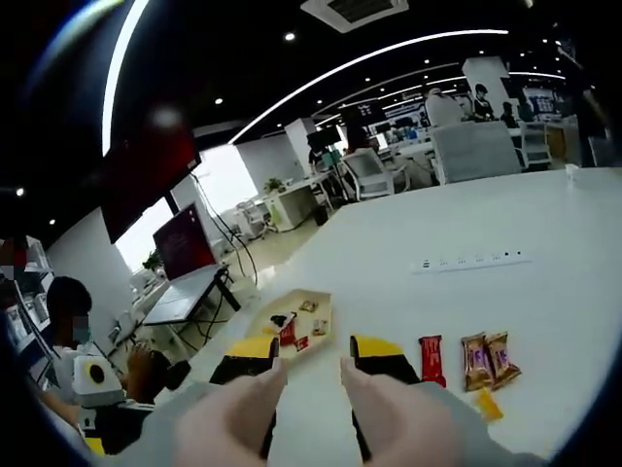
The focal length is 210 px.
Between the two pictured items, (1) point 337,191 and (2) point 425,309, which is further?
(1) point 337,191

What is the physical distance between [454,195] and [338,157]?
11.113 ft

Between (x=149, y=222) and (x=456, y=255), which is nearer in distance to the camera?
(x=456, y=255)

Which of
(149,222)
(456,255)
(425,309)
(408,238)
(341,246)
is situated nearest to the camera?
(425,309)

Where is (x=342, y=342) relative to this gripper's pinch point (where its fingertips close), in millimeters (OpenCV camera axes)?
(38, 124, 198)

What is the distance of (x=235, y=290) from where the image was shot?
1.658 ft

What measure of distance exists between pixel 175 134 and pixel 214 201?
463.8 centimetres

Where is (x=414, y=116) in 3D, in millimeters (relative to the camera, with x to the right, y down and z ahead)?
(2959, -3676, 4736)

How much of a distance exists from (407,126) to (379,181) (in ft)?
15.208

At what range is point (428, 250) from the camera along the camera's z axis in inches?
17.78

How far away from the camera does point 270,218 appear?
4.453 metres

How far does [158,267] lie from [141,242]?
202.9 centimetres

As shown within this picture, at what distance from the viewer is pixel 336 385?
0.820 feet

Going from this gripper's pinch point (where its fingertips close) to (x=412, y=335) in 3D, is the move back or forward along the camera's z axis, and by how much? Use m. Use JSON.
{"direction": "forward", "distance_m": 0.148}

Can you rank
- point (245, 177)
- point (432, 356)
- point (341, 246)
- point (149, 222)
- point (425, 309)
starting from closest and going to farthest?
1. point (432, 356)
2. point (425, 309)
3. point (341, 246)
4. point (149, 222)
5. point (245, 177)

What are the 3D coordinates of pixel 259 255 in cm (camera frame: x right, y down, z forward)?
(-98.1, 26.3, 354.0)

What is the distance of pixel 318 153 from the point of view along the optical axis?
4.011 metres

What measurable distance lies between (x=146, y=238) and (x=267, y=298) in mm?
4130

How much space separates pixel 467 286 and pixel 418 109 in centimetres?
644.1

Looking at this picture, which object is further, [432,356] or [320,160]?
[320,160]

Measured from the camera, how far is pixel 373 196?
2.074 meters

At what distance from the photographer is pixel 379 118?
7.435 feet

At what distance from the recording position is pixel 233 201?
495.8 cm

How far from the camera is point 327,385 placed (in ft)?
0.840

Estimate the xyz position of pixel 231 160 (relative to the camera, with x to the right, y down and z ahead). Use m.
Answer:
(-2.246, -2.187, 4.961)

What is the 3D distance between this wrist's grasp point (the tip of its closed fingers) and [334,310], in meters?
0.300

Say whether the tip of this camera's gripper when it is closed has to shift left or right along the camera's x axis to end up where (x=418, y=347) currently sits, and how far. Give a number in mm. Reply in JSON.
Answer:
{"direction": "right", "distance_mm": 145}
